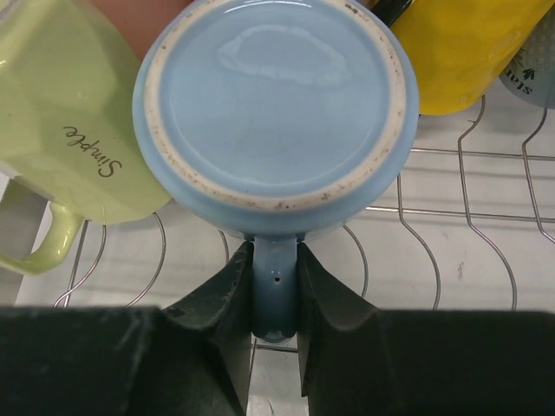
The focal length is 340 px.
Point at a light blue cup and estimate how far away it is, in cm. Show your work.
Pixel: (276, 106)
Endpoints: (143, 63), (364, 207)
Apparent span = √((364 − 143)² + (207 − 63)²) = 264 px
Actual span ≈ 9.5 cm
Depth = focal length × actual span / apparent span = 340 × 9.5 / 264 = 12.2 cm
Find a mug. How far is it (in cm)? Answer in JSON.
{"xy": [68, 67], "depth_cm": 11.5}
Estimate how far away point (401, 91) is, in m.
0.117
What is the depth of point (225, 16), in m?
0.126
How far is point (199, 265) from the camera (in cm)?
23.1
